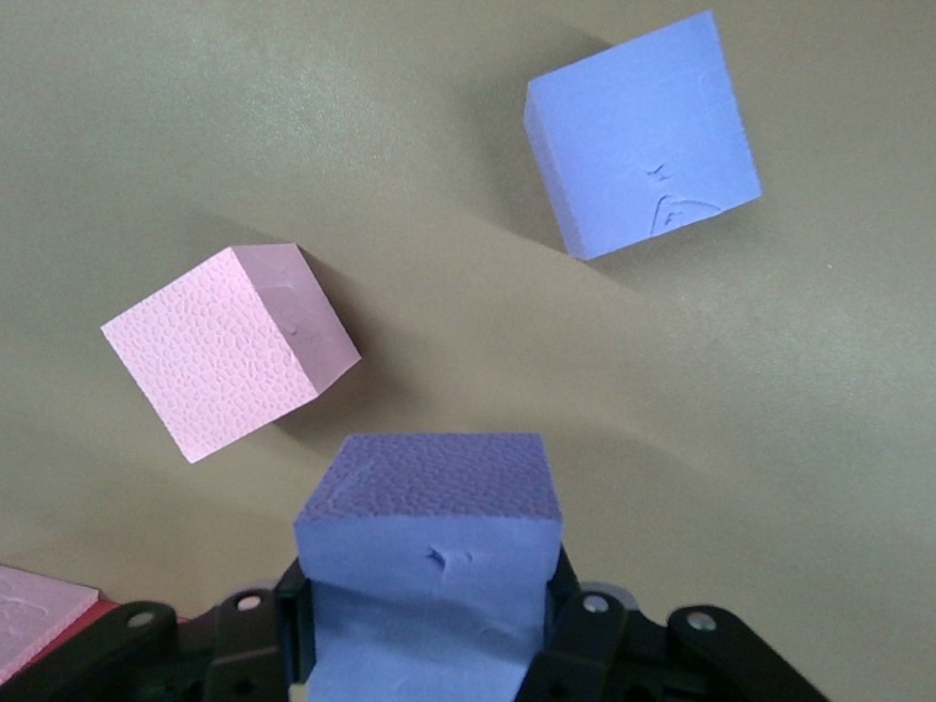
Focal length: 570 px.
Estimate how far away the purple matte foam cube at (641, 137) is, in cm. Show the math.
True size ≈ 6.0 cm
Endpoints: (611, 48), (672, 228)
Size in pixels = sqrt((672 - 611)^2 + (228 - 48)^2) = 190 px
Distance from the camera = focal length * true size / size in pixels = 570 * 6.0 / 190 = 18.0 cm
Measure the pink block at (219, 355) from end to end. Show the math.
True size ≈ 8.0 cm
Endpoints: (150, 399), (321, 291)
Size in pixels = sqrt((321 - 150)^2 + (399 - 291)^2) = 202 px
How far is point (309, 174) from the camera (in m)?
0.250
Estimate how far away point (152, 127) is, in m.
0.250
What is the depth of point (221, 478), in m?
0.282
